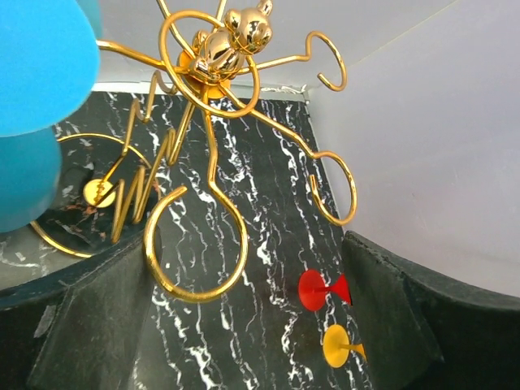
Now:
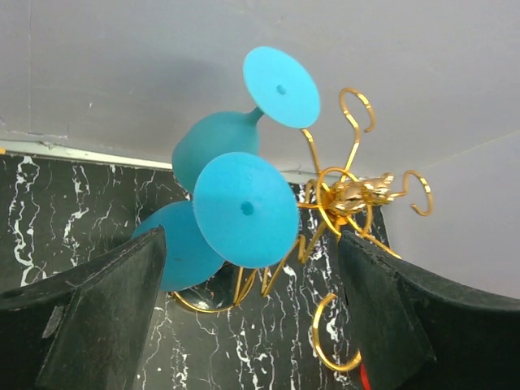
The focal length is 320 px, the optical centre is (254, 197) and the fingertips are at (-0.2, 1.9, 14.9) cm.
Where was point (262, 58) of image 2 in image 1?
out of view
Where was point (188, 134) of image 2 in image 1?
out of view
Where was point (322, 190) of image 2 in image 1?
[178, 47]
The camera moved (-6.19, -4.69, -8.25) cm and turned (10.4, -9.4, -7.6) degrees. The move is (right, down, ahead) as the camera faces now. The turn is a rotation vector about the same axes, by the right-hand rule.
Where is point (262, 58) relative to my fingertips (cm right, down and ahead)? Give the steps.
In image 1: out of view, so can't triangulate
Depth ≈ 25.5 cm
Right of the camera = (x − centre x) × depth / focal length = (262 − 254) × 25.5 / 320 = 0.6 cm
Down from the camera = (y − centre y) × depth / focal length = (58 − 197) × 25.5 / 320 = -11.1 cm
From the fingertips = (right, down, depth) − fingertips = (0.6, -11.1, 25.5) − (-0.2, 1.9, 14.9) = (0.8, -13.0, 10.6) cm
Would closing now pinch that exact spot? no
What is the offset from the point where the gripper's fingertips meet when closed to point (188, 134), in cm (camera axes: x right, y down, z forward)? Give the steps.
In image 1: out of view, so can't triangulate
Depth ≈ 34.3 cm
Right of the camera = (x − centre x) × depth / focal length = (188 − 254) × 34.3 / 320 = -7.1 cm
Down from the camera = (y − centre y) × depth / focal length = (134 − 197) × 34.3 / 320 = -6.8 cm
From the fingertips = (right, down, depth) − fingertips = (-7.1, -6.8, 34.3) − (-0.2, 1.9, 14.9) = (-6.9, -8.7, 19.4) cm
Would closing now pinch that exact spot? no
